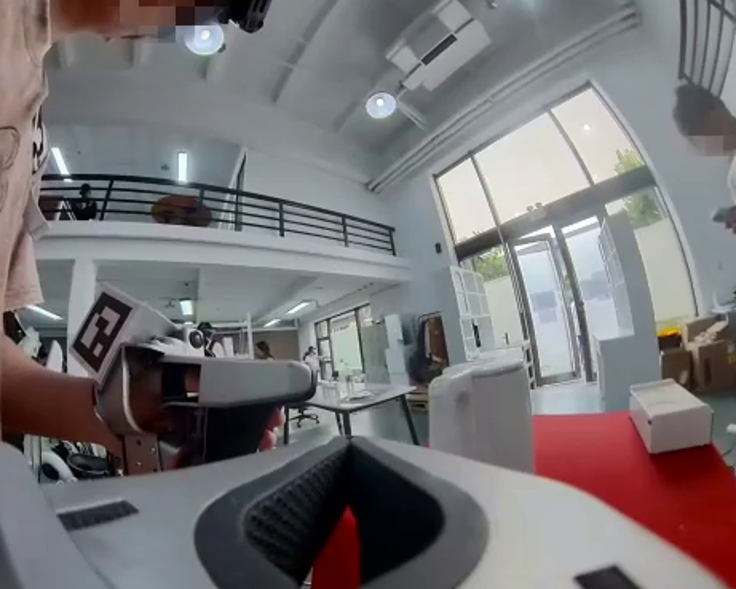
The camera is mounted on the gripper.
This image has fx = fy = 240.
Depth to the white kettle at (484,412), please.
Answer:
It's about 267 mm away.
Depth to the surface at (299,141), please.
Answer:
It's about 3681 mm away.
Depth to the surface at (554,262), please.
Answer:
It's about 2867 mm away.
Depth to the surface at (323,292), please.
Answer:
It's about 4627 mm away.
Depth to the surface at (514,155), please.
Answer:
It's about 3206 mm away.
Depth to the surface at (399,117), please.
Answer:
It's about 3940 mm away.
